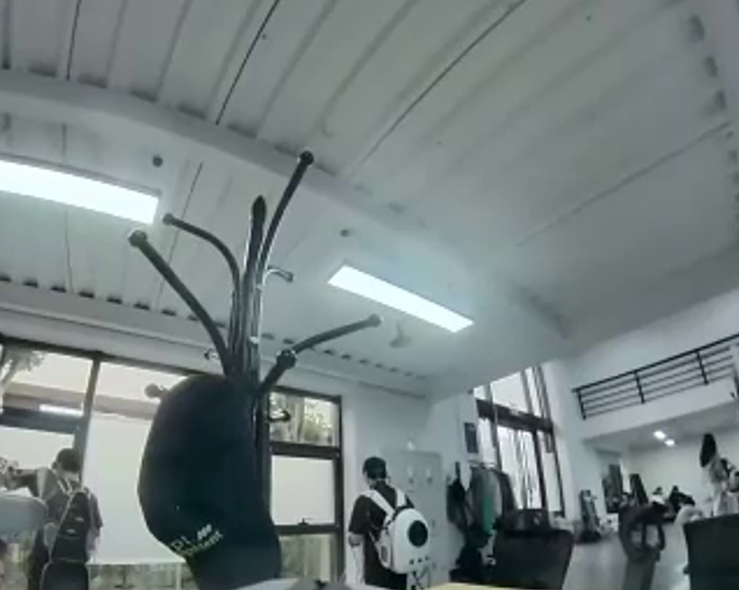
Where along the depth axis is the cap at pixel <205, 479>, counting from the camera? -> 0.293 m.
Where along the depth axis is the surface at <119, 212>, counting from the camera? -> 1.491 m.
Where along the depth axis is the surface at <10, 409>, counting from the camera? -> 1.920 m.
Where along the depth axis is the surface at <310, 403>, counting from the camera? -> 3.787 m.
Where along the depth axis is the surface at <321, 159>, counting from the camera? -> 1.877 m.
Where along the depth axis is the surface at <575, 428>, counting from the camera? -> 5.027 m.
